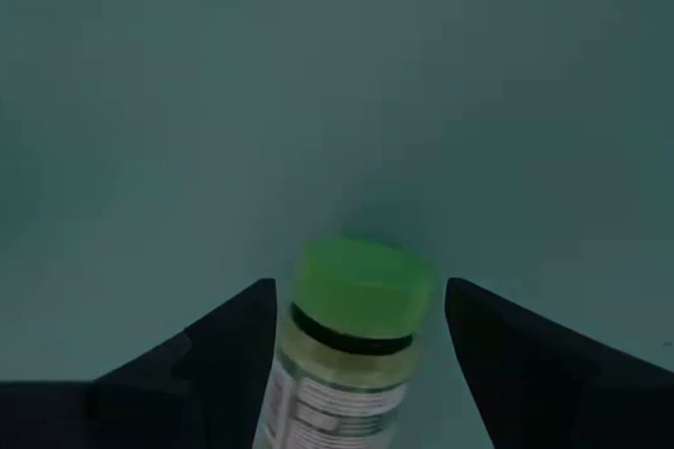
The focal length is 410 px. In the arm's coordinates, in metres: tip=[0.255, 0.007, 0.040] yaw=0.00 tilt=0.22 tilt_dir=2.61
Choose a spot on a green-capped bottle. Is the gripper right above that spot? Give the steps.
Green-capped bottle: pixel (350, 337)
Going straight down, the gripper lands at: (369, 274)
Error right in the picture: about -0.005 m
Error up in the picture: about -0.021 m
Picture right, in the arm's axes = (cos(yaw), sin(yaw)) = (cos(0.00), sin(0.00)) = (1.000, 0.000)
Picture up, in the arm's axes = (-sin(yaw), cos(yaw)) = (0.000, 1.000)
Move = error right * picture right + error up * picture up = -0.005 * (1.000, 0.000) + (-0.021) * (0.000, 1.000) = (-0.005, -0.021) m
New position = tip + move = (0.255, 0.007) + (-0.005, -0.021) = (0.250, -0.014) m
Length of the move = sqrt((-0.005)^2 + (-0.021)^2) = 0.022 m
Lined up (within 0.02 m)? 0.022 >= 0.02, so no
